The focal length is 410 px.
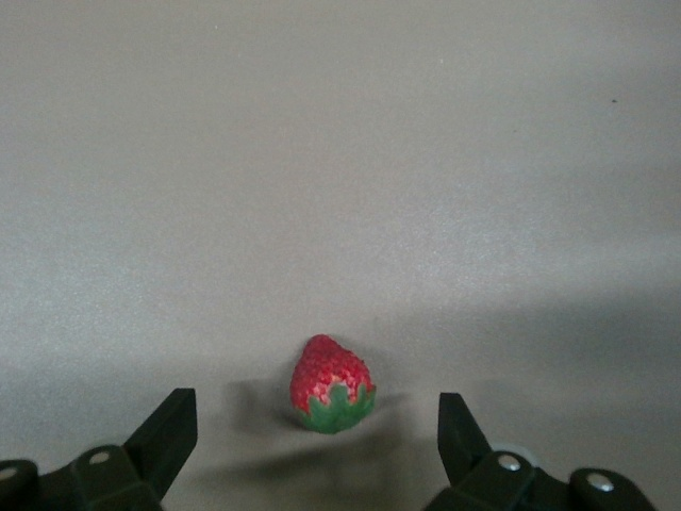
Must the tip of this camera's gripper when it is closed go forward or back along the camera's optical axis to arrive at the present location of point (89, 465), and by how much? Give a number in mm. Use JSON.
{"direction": "back", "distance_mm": 62}

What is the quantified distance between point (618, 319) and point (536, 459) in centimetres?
7.1

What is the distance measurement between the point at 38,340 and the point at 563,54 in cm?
26.8

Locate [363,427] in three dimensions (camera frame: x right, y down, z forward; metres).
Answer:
(0.008, 0.068, 0.168)

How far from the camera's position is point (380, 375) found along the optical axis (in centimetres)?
17.2

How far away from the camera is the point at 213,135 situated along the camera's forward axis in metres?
0.182

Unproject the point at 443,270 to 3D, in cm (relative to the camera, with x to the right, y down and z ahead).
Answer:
(4.3, 0.5, 18.0)

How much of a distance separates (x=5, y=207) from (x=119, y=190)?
4.6 centimetres

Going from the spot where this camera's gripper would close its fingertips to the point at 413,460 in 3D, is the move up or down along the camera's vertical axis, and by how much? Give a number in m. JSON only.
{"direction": "down", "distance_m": 0.019}

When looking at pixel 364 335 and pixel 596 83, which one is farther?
pixel 596 83

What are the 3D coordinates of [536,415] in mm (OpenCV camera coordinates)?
(82, 66, 173)

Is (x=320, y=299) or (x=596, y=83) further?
(x=596, y=83)

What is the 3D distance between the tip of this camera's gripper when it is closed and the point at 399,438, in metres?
0.035

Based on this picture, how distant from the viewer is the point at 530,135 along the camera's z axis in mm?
193

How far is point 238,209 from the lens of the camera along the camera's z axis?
17.8cm

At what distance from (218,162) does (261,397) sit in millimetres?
102

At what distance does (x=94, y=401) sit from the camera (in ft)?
0.533

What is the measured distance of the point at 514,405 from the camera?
0.173 metres

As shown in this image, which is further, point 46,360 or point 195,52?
point 195,52

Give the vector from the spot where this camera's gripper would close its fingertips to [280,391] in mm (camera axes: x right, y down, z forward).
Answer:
(-16, -9, 4)

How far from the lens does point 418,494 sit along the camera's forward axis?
16.5cm

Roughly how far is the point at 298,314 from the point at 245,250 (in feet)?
0.116

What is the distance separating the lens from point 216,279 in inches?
6.80

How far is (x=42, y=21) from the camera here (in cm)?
18.4

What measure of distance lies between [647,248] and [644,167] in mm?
39
